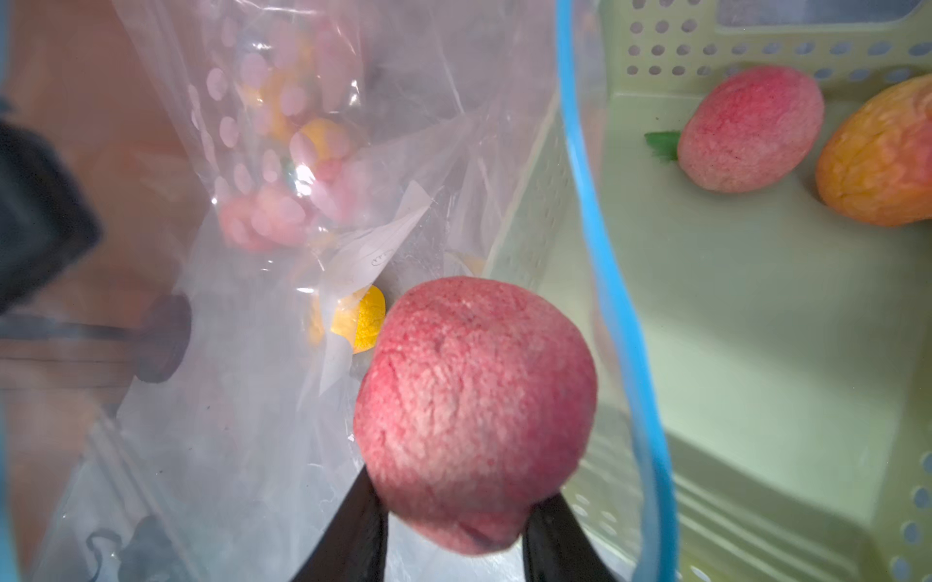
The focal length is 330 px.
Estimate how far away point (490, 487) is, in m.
0.066
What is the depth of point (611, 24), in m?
0.214
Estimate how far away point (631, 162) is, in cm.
24.2
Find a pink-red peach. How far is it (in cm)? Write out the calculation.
Location: (474, 403)
Edges: (364, 377), (583, 453)
Size in the image = √((583 − 364)² + (453 − 377)²) = 232 px
Actual size ≈ 5.2 cm
Distance from the camera = focal length × actual size ÷ size in the image = 330 × 5.2 ÷ 232 = 7.4 cm
